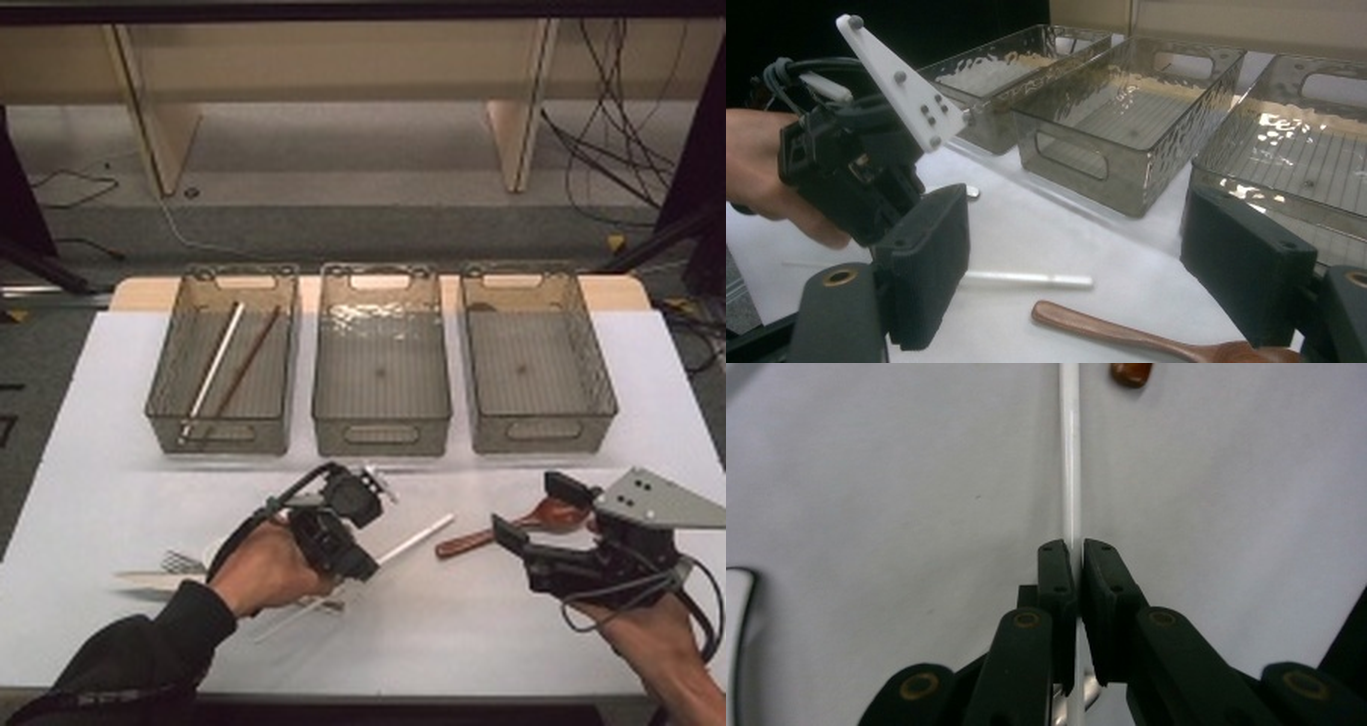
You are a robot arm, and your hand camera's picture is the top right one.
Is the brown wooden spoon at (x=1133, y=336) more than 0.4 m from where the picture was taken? No
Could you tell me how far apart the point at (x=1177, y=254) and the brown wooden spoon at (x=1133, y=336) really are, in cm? Straight-line distance, the point at (x=1177, y=254) to the brown wooden spoon at (x=1133, y=336): 8.6 cm.
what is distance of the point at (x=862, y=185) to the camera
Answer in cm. In camera coordinates, the point at (x=862, y=185) has a depth of 19.0 cm.
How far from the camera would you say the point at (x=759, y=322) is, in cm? The point at (x=759, y=322) has a depth from the camera of 27.7 cm.
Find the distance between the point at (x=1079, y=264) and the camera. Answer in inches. Looking through the camera, the point at (x=1079, y=264) is about 10.6 in away.
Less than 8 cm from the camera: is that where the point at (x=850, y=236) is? No
